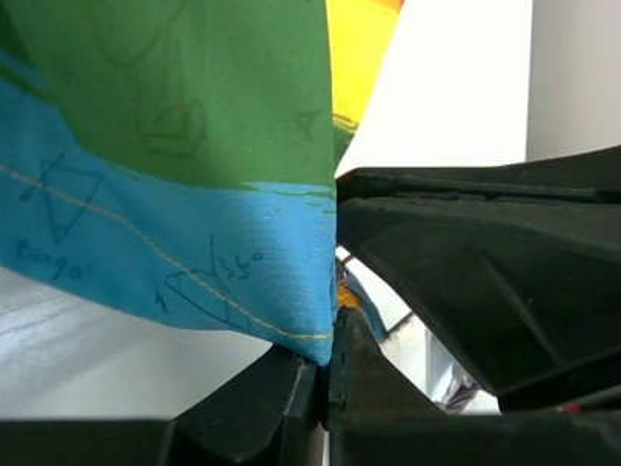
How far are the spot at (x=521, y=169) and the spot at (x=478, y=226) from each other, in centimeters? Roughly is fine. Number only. 2
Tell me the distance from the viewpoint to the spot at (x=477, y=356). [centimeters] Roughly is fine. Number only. 17
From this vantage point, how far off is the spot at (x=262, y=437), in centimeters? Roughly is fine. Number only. 7
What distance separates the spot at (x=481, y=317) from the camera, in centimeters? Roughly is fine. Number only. 17
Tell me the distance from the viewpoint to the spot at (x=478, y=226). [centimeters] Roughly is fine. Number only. 15
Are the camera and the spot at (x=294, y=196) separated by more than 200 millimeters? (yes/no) no
